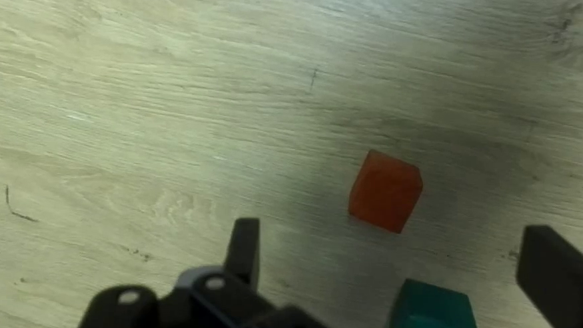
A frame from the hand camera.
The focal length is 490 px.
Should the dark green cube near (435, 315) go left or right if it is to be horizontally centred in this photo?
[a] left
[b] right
a
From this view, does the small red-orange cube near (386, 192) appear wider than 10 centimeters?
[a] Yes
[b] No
b
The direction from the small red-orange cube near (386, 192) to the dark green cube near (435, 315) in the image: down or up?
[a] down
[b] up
a
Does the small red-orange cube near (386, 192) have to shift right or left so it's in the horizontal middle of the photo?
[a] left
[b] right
a
